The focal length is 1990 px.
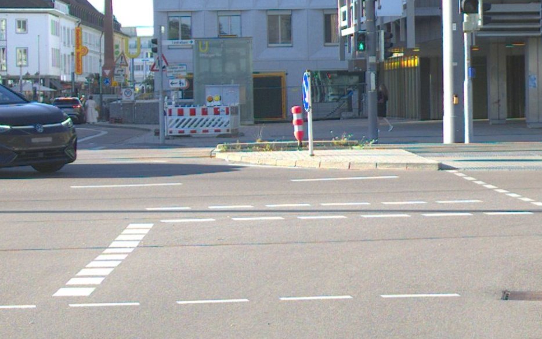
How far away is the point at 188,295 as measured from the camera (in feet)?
45.0

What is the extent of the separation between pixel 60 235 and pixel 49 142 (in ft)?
33.0

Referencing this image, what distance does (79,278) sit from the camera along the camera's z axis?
1506 centimetres

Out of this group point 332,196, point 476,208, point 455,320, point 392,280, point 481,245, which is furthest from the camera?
point 332,196

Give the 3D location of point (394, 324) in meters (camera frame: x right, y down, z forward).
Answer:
(0.75, 0.94, 12.10)

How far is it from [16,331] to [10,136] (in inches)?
672

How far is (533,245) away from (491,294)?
397 cm

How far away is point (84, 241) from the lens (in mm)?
18561

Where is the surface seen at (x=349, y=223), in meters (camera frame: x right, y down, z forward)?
(0.80, 0.55, 20.18)

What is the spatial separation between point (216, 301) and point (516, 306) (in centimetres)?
200

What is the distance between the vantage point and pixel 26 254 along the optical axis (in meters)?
17.2

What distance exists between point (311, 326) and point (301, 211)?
397 inches

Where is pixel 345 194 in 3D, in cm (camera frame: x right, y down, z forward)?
(92, 30, 2459)

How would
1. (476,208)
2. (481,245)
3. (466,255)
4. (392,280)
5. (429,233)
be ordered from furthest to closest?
(476,208) → (429,233) → (481,245) → (466,255) → (392,280)

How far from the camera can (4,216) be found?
21.7 m

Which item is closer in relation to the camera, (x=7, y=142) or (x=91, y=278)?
(x=91, y=278)

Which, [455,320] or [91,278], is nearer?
[455,320]

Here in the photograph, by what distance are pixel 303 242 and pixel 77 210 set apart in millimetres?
4673

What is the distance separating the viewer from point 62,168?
30253 millimetres

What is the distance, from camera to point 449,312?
1280 cm

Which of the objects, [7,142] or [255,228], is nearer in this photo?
[255,228]

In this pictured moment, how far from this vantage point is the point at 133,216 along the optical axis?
70.0 ft

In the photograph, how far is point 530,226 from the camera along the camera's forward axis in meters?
19.6
